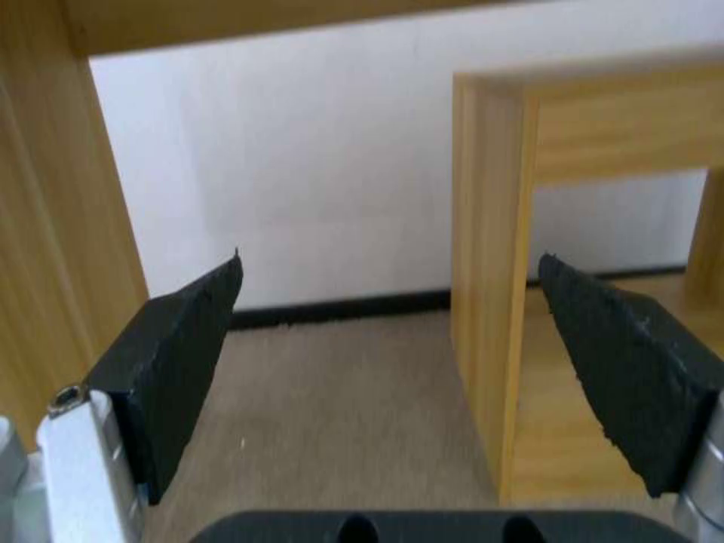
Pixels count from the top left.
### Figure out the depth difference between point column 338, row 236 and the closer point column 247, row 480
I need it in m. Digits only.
0.283

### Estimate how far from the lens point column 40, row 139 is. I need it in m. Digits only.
0.513

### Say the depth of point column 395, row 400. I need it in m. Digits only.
0.730

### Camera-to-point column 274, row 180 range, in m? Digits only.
0.857

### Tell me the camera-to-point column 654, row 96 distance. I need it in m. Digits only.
0.336

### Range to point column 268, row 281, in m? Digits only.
0.927

